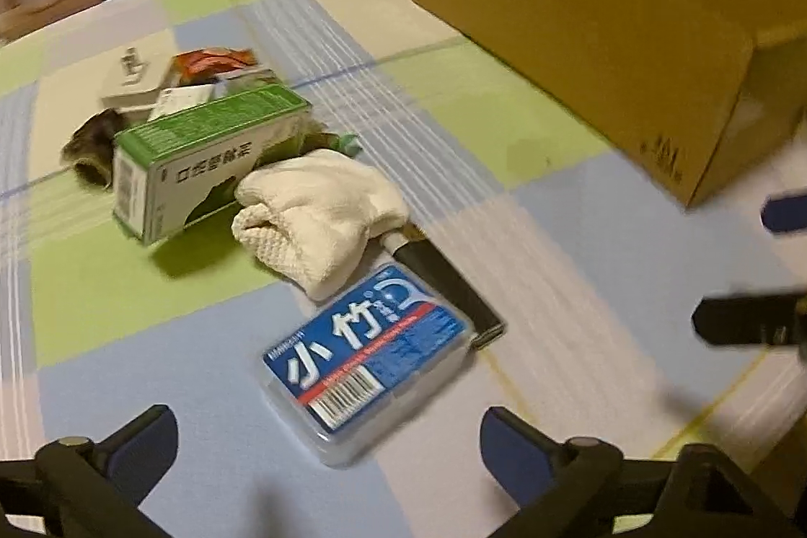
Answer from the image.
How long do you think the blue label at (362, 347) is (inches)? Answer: 3.0 inches
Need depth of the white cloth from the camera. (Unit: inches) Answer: 9.9 inches
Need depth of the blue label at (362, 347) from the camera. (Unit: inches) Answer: 8.8 inches
